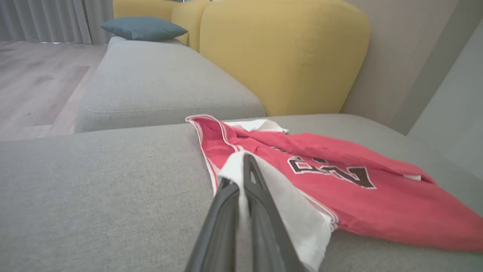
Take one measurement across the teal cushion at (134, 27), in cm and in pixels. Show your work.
True size: about 63.0 cm
Opposite edges: (102, 25), (187, 31)
Apparent size = sqrt((187 - 102)^2 + (31 - 25)^2) = 85 px
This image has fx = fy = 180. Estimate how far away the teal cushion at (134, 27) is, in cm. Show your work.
Distance = focal length * true size / apparent size = 180 * 63.0 / 85 = 133.4 cm
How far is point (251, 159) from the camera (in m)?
0.097
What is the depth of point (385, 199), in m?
0.240
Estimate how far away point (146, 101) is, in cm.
48.4
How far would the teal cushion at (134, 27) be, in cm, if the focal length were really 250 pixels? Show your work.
Distance = focal length * true size / apparent size = 250 * 63.0 / 85 = 185.3 cm
